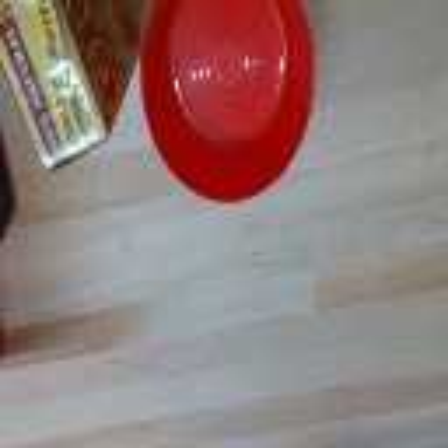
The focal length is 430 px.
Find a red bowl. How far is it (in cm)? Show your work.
Location: (229, 85)
Endpoints: (145, 101), (309, 101)
Apparent size = 309 - 145 = 164 px
True size ≈ 11.9 cm
Depth = focal length * true size / apparent size = 430 * 11.9 / 164 = 31.2 cm
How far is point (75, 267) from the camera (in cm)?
38.5
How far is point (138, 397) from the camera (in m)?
0.440
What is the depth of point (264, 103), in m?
0.335
